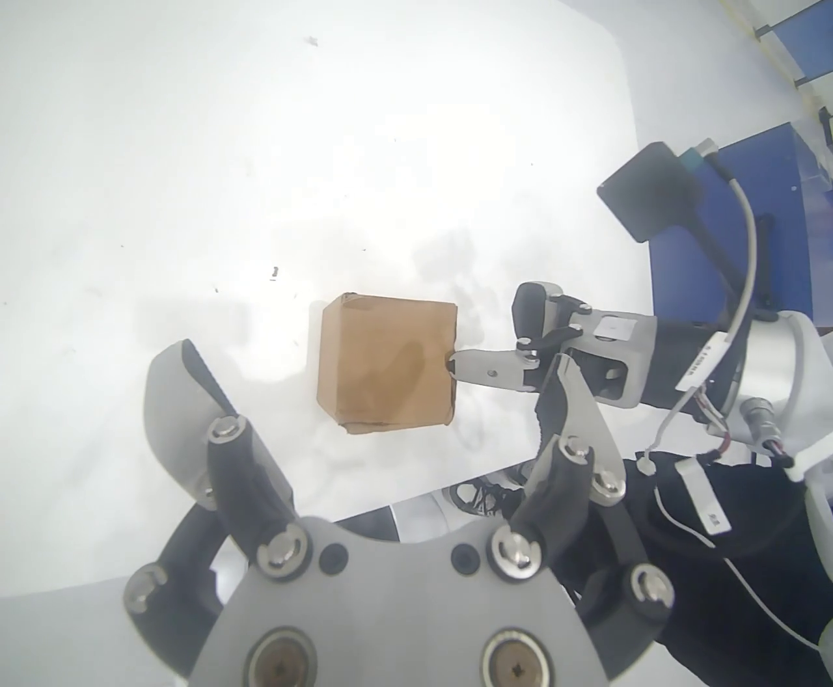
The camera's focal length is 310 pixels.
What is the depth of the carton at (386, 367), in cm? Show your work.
Real size ≈ 8.2 cm
Opposite edges: (384, 430), (389, 297)
Apparent size = sqrt((389 - 384)^2 + (430 - 297)^2) = 133 px
Depth = focal length * real size / apparent size = 310 * 8.2 / 133 = 19.1 cm
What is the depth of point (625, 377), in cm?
17.7
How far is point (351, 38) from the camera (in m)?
0.269
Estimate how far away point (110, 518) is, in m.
0.200
